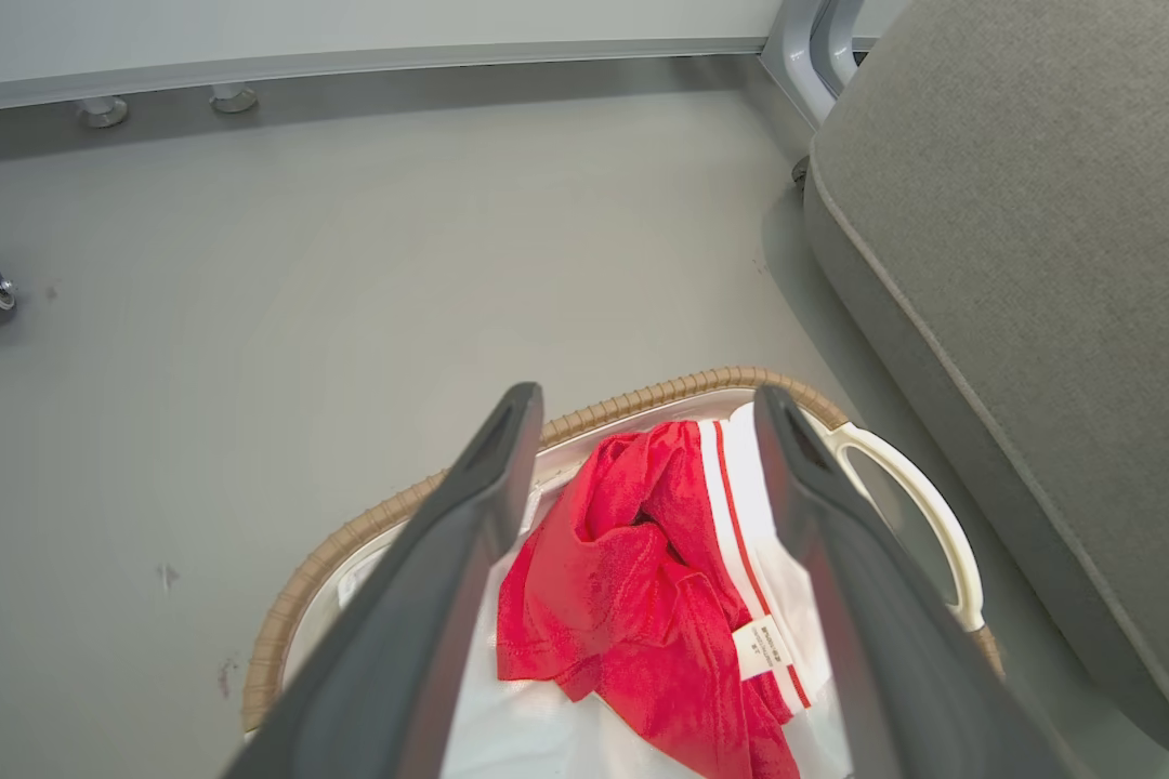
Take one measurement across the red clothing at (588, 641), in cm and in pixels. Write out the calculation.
True size ≈ 13.0 cm
Edge pixels: (498, 669), (739, 596)
Apparent size = √((739 − 498)² + (669 − 596)²) = 252 px
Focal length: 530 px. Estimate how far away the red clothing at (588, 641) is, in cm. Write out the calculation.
Distance = focal length × true size ÷ apparent size = 530 × 13.0 ÷ 252 = 27.3 cm
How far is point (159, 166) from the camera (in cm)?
42.4
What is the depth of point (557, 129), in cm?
55.3
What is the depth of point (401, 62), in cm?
45.5
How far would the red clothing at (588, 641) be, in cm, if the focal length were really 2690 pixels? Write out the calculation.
Distance = focal length × true size ÷ apparent size = 2690 × 13.0 ÷ 252 = 138.8 cm
